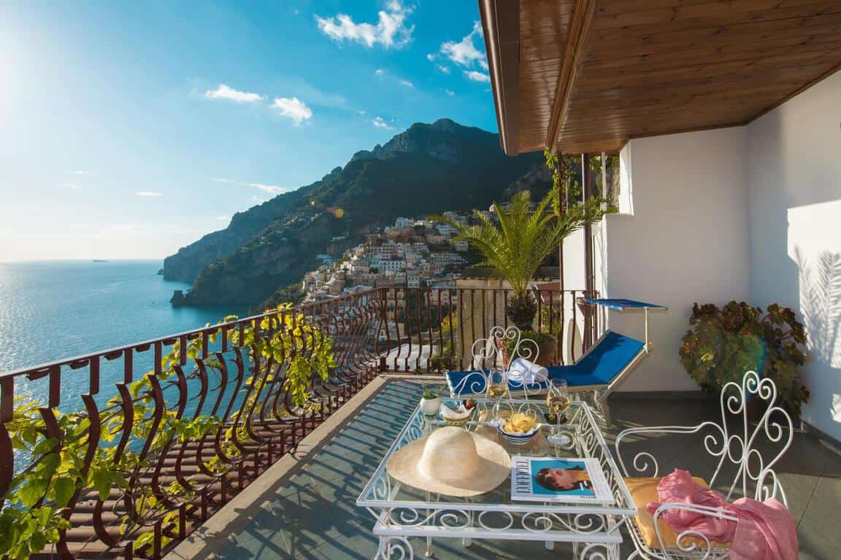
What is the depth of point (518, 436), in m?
2.162
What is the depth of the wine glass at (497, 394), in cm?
276.4
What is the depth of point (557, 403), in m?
2.422
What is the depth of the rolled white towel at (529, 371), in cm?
377.1
